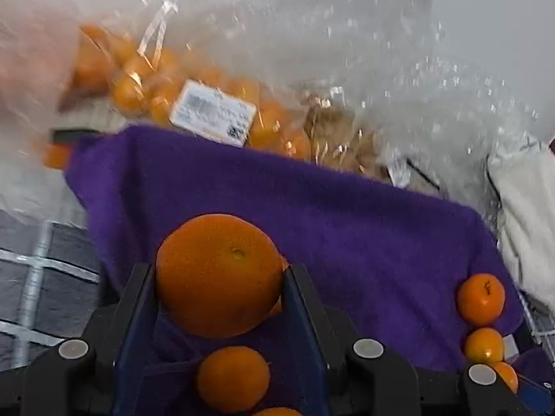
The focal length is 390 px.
For the orange at (216,266), is its width over 91 mm?

no

Which is at a greater distance from the camera, the purple towel at (386,254) or the orange at (216,266)?

the purple towel

